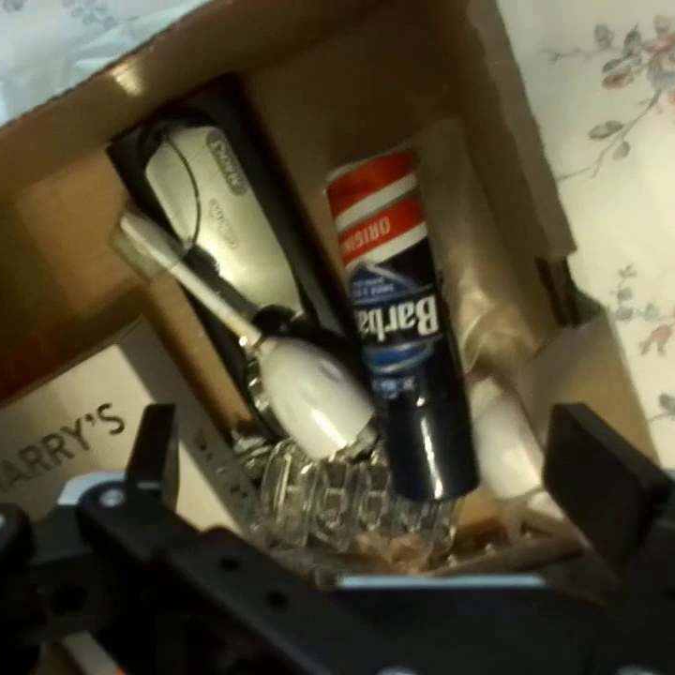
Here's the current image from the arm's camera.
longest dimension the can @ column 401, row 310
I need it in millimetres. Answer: 125 mm.
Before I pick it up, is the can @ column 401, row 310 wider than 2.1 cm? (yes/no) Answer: yes
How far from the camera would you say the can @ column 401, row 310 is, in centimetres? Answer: About 24.1 cm.
